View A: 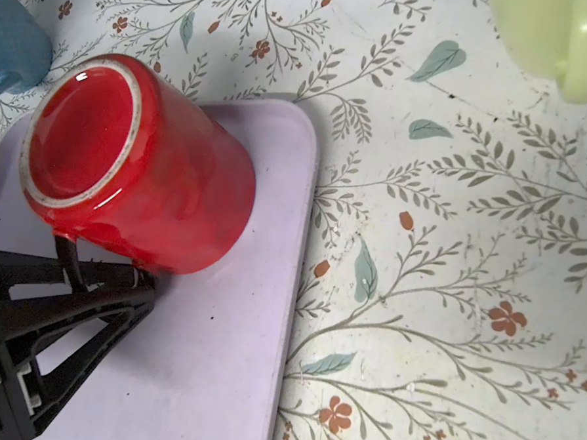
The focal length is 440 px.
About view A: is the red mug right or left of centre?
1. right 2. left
2
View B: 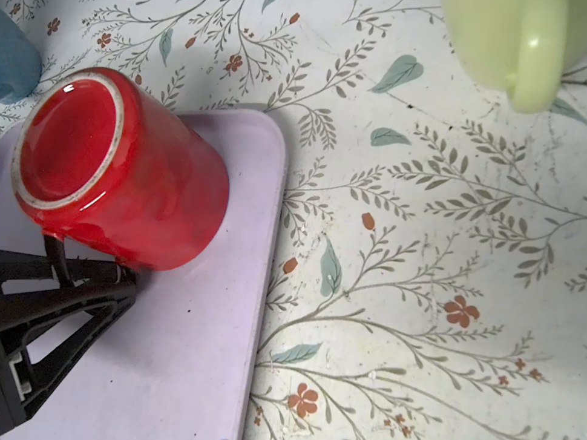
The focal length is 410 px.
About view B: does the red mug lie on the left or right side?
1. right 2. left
2
